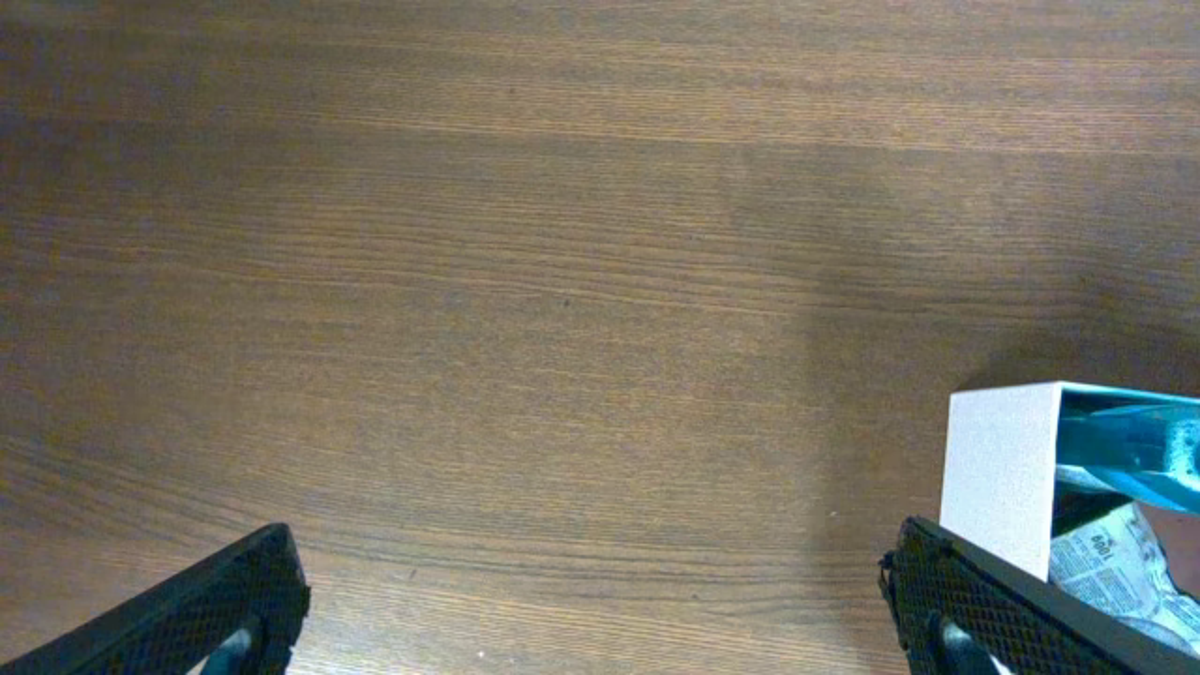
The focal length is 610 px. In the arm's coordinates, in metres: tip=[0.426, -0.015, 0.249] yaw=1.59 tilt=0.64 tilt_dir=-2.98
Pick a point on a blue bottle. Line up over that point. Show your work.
Blue bottle: at (1131, 443)
Spot straight below the gripper: (646, 476)
Gap right in the picture ≈ 0.182 m
Gap up in the picture ≈ 0.019 m
Picture right, in the arm's axes = (cos(yaw), sin(yaw)) = (cos(1.59), sin(1.59)) = (-0.019, 1.000)
Picture up, in the arm's axes = (-sin(yaw), cos(yaw)) = (-1.000, -0.019)
Move = gap right × picture right + gap up × picture up = 0.182 × (-0.019, 1.000) + 0.019 × (-1.000, -0.019) = (-0.022, 0.182) m
Goal = tip + move = (0.426, -0.015) + (-0.022, 0.182) = (0.404, 0.167) m
Length of the move = √((-0.022)² + 0.182²) = 0.183 m
Already lined up (within 0.02 m)? 0.183 ≥ 0.02, so no
